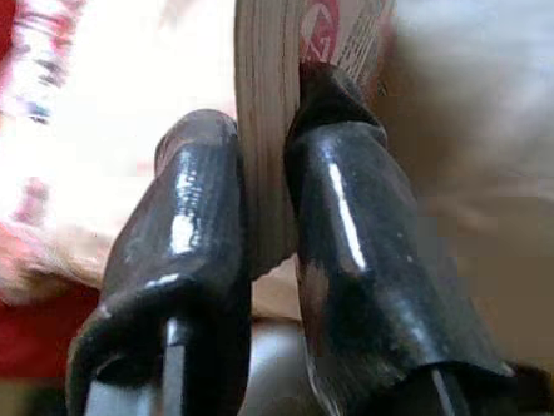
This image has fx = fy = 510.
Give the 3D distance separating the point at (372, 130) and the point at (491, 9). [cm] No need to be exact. approx. 16 cm
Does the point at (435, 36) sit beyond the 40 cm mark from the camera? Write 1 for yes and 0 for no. 0
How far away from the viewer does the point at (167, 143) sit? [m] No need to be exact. approx. 0.07 m
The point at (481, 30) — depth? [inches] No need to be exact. approx. 8 in
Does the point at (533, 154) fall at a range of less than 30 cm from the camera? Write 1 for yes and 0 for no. 1
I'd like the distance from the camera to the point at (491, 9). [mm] approx. 202 mm
